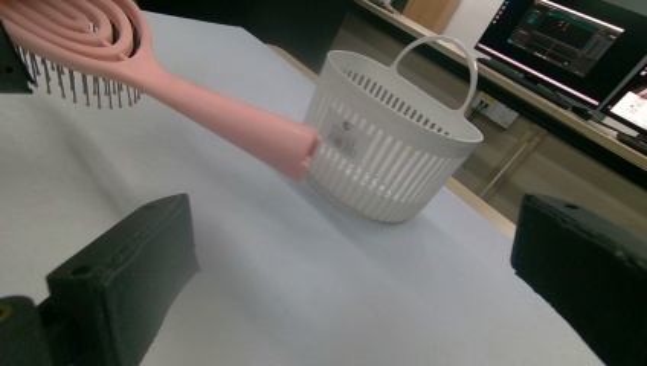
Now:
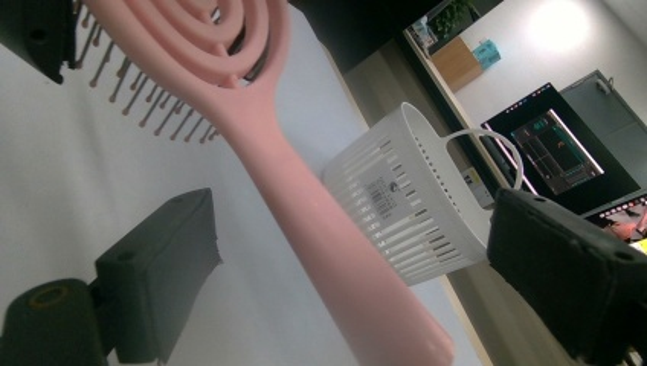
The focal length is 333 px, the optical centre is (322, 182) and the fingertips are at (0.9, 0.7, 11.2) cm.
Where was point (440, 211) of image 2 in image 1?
[397, 127]
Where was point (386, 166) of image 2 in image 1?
[334, 112]
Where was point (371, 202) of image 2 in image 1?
[337, 149]
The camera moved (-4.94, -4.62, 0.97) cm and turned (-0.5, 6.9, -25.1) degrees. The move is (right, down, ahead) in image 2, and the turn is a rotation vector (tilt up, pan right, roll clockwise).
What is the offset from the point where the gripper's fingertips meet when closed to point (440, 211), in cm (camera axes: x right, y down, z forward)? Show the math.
In image 1: (397, 127)
Lens distortion: small
Corrected for the turn = (397, 127) rotated by (0.5, -6.9, 25.1) degrees = (373, 153)
Disparity in x = 373 - 440 = -67 px
Pixels from centre = 373 - 322 = 51 px
Depth = (focal length · move right - pixels from centre · move ahead) / disparity = (333 · (-4.94) - 51 · 0.97) / (-67) = (-1645.02 - 49.47) / (-67) = -1694.49 / (-67) = 25.3 cm
Right of the camera = (x - centre x) · depth / focal length = (440 - 322) · 25.3 / 333 = 9.0 cm
Down from the camera = (y - centre y) · depth / focal length = (211 - 182) · 25.3 / 333 = 2.2 cm
From the fingertips = (right, down, depth) - fingertips = (9.0, 2.2, 25.3) - (0.9, 0.7, 11.2) = (8.1, 1.5, 14.1) cm
Between the fingers? no
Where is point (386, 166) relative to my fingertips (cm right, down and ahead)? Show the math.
In image 1: (334, 112)
Lens distortion: small
Corrected for the turn = (334, 112) rotated by (0.5, -6.9, 25.1) degrees = (324, 112)
Disparity in x = 324 - 386 = -62 px
Pixels from centre = 324 - 322 = 2 px
Depth = (focal length · move right - pixels from centre · move ahead) / disparity = (333 · (-4.94) - 2 · 0.97) / (-62) = (-1645.02 - 1.94) / (-62) = -1646.96 / (-62) = 26.6 cm
Right of the camera = (x - centre x) · depth / focal length = (386 - 322) · 26.6 / 333 = 5.1 cm
Down from the camera = (y - centre y) · depth / focal length = (166 - 182) · 26.6 / 333 = -1.3 cm
From the fingertips = (right, down, depth) - fingertips = (5.1, -1.3, 26.6) - (0.9, 0.7, 11.2) = (4.2, -2.0, 15.4) cm
Between the fingers? no
